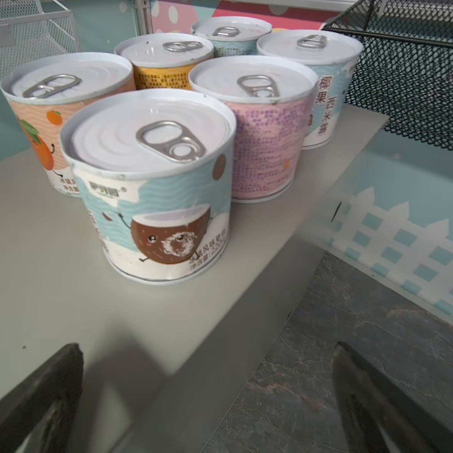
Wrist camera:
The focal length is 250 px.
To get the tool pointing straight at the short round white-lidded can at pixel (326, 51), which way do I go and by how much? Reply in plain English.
Roughly 9.0 cm right and 10.5 cm up.
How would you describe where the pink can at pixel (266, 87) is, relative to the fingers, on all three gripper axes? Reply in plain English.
Travel 3.5 cm right, 8.4 cm up and 9.3 cm forward.
